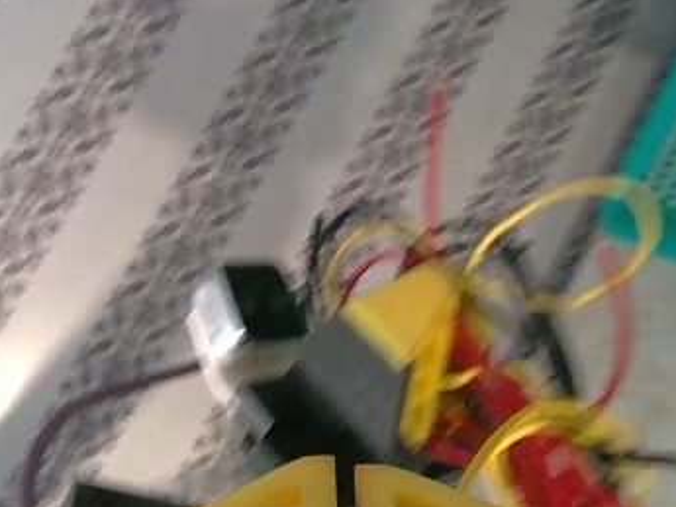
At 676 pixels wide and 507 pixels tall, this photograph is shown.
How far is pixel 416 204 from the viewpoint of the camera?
76.9 centimetres

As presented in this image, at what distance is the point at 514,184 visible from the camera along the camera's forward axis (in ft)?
2.629

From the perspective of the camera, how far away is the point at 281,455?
0.285 m

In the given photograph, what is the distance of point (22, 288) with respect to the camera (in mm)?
660

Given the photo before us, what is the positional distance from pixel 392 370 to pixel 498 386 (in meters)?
0.038

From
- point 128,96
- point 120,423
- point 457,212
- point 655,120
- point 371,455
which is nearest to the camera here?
point 371,455

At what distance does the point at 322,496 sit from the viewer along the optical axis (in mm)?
82

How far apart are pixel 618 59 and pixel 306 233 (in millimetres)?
391

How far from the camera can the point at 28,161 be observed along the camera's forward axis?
645 mm

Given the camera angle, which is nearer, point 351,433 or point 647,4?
point 351,433

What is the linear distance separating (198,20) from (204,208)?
0.550ft

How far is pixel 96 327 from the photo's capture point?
686 mm

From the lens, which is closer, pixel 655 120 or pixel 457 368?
pixel 457 368

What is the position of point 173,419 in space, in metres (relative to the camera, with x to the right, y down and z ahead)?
(-0.152, 0.154, 0.722)

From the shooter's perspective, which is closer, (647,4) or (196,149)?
(196,149)

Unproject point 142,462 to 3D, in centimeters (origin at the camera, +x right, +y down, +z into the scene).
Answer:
(-18.0, 19.2, 71.8)

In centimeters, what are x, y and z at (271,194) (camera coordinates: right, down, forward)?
(-6.2, -5.5, 71.9)

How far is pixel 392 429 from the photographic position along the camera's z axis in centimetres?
27.2

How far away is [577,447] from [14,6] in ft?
1.893

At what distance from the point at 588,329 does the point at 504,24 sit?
0.314 m

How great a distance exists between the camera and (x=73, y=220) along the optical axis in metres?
0.665

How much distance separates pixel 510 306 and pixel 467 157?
507 mm

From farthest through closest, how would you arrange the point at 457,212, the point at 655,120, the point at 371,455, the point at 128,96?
the point at 457,212 → the point at 128,96 → the point at 655,120 → the point at 371,455
